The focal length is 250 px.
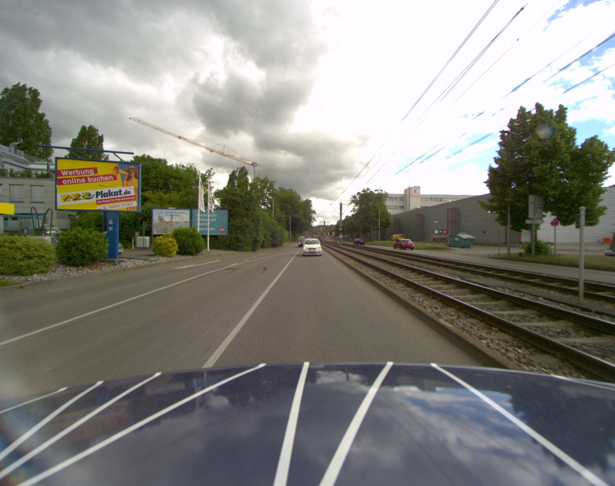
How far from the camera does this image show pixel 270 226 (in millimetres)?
34082

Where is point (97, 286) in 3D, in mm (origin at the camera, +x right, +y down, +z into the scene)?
(-7423, 1528, 8731)

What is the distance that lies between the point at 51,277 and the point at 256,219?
20027mm

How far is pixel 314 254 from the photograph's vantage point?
21226 mm

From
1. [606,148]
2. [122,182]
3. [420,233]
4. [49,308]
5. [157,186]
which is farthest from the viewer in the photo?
[420,233]

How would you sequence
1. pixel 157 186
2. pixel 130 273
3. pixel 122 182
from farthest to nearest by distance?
1. pixel 157 186
2. pixel 122 182
3. pixel 130 273

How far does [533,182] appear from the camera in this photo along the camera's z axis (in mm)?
17978

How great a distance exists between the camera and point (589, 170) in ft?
54.0

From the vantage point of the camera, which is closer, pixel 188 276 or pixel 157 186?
pixel 188 276

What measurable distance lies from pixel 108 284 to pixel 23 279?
94.5 inches

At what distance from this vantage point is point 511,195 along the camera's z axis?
1946 cm

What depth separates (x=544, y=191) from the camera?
1743cm

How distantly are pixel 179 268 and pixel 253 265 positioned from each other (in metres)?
4.24

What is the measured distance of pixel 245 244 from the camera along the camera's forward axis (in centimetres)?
2650

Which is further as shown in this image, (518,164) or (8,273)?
(518,164)

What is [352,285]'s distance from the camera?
877 cm

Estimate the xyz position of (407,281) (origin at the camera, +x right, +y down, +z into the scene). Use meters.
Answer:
(3.69, 1.44, 9.23)

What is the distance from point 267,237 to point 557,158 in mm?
28828

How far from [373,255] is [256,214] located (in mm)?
14468

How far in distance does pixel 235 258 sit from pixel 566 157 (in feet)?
79.9

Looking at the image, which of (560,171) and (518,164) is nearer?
(560,171)

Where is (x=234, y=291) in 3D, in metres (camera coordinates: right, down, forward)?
(-2.35, 1.57, 7.97)

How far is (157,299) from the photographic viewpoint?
7.06m
